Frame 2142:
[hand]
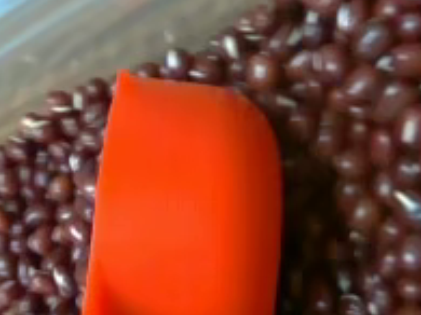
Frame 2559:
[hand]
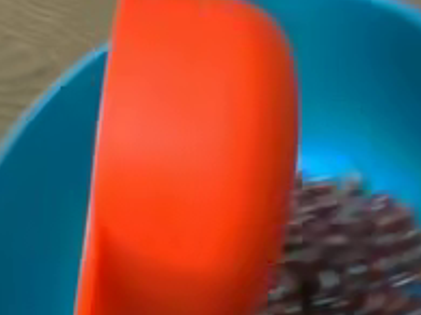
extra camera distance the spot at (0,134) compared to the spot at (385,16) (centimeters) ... 22.3
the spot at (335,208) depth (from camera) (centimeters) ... 22.5
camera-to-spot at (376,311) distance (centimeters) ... 20.2
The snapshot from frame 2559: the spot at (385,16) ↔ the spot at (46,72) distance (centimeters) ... 27.0
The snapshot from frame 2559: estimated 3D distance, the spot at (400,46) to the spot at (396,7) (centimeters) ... 1.2
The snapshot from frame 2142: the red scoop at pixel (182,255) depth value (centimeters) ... 10.6
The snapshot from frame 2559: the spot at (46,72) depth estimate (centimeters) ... 41.2
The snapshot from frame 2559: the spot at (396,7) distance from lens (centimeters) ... 17.6
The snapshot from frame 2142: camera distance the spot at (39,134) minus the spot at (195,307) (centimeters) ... 6.3
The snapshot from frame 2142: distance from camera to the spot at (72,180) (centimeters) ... 16.1
